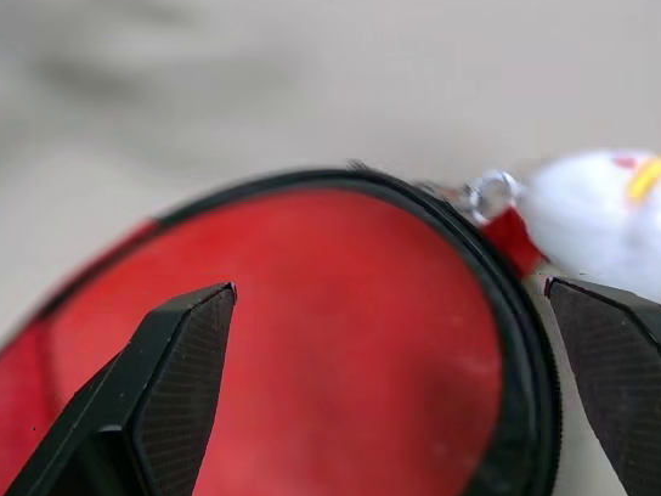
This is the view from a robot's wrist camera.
Q: is pixel column 159, row 254 further away than 0.3 m from cam
(yes/no)
A: No.
Q: Tell me which of pixel column 588, row 415 and pixel column 422, row 229 sits nearer to the lens.
A: Pixel column 588, row 415.
Q: which one closer to camera, pixel column 580, row 306 or pixel column 147, row 394?
A: Pixel column 147, row 394.
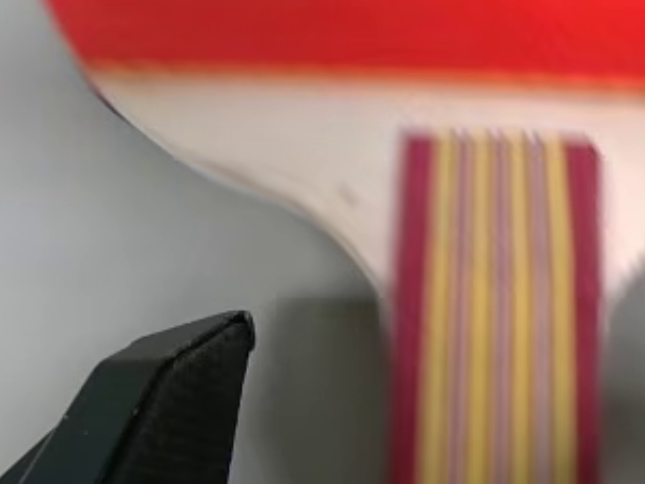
Q: is pixel column 202, row 238 further away than 0.3 m from cam
(yes/no)
A: No.
Q: which one closer to camera, pixel column 313, row 43 or pixel column 213, row 442?
A: Pixel column 213, row 442.
